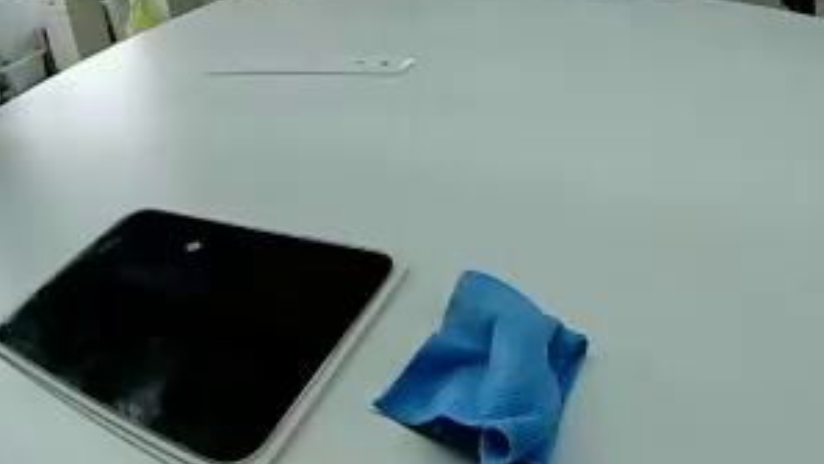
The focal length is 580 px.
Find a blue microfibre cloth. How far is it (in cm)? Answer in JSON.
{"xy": [488, 385], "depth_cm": 23.0}
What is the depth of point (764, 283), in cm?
30.7
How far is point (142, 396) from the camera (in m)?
0.270
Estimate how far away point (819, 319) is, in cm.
27.5
